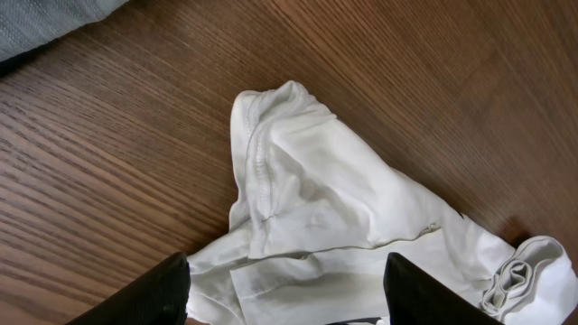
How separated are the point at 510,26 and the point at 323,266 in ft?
0.775

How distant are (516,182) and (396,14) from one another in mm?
225

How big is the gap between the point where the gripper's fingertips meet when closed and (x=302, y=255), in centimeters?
12.9

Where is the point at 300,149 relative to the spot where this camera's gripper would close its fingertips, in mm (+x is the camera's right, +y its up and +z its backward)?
(8, 43, -98)

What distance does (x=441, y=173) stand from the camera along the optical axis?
257 mm

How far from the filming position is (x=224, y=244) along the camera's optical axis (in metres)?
0.199

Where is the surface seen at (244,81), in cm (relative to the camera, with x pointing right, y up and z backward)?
(-2.7, 4.9, -17.7)

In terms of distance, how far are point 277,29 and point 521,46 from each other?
0.677ft

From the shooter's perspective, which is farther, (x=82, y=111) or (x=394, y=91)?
(x=394, y=91)

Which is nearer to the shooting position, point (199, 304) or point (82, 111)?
point (82, 111)

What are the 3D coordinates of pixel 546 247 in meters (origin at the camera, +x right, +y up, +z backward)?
(0.290, -0.095, -0.326)

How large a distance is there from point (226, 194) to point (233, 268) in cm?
5.3

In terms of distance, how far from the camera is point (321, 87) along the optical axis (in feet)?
0.636

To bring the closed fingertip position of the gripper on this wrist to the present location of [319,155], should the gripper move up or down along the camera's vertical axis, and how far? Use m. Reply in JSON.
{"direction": "up", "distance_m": 0.039}

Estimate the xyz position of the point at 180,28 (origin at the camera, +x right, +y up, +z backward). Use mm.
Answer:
(-59, 73, -156)

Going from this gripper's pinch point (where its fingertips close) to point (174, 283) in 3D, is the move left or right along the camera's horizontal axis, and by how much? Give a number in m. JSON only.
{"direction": "left", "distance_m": 0.032}

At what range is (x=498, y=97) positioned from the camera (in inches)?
9.74

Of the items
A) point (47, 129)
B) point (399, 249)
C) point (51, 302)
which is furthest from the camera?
point (399, 249)

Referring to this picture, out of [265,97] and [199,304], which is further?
[199,304]

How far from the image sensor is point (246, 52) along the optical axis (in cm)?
17.1

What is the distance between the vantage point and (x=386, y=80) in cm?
20.7

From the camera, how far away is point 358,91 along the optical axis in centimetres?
20.4

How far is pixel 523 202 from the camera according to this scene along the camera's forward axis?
0.312m

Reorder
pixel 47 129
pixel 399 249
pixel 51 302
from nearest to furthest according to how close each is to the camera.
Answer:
pixel 47 129
pixel 51 302
pixel 399 249

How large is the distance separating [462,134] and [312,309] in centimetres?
19.1

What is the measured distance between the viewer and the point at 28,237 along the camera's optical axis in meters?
0.168

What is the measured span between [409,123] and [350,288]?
139 millimetres
